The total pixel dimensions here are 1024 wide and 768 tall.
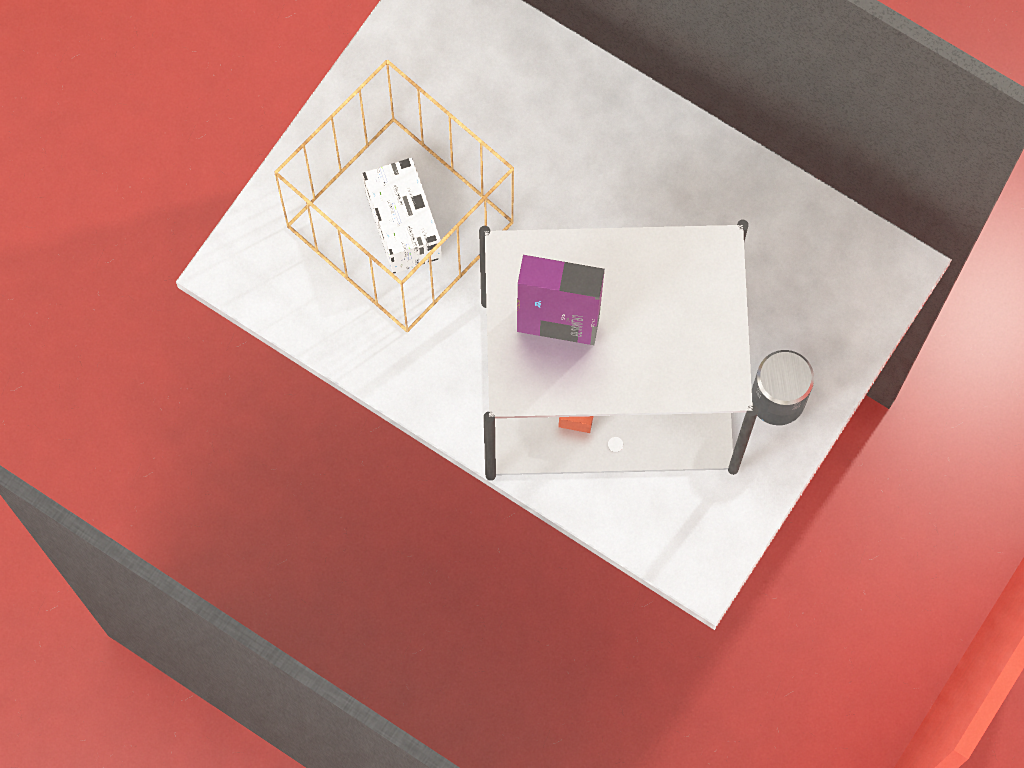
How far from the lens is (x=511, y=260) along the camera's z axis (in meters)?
3.318

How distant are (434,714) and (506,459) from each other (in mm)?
976

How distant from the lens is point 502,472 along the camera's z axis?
353.6 centimetres

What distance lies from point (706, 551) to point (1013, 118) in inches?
27.03

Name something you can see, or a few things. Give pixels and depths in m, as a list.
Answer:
- box (559, 299): 3.138 m

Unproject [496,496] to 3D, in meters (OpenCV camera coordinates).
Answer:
(-0.026, 0.188, 4.504)

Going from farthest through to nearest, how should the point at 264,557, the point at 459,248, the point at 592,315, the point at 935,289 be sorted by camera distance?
the point at 264,557 > the point at 935,289 > the point at 459,248 > the point at 592,315

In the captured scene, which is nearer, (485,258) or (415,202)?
(485,258)

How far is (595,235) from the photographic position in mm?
3327

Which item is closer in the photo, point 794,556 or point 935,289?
point 935,289

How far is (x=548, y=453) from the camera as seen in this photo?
3.543 metres

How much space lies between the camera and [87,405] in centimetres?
454.7

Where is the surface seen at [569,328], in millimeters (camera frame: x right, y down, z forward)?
(69, -67, 3239)

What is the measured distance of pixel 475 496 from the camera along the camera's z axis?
14.778 ft

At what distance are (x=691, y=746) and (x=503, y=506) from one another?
506mm

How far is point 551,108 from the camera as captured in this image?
3.687 metres

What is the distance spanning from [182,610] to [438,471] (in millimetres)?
1163

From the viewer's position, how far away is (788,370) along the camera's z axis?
3.469 m
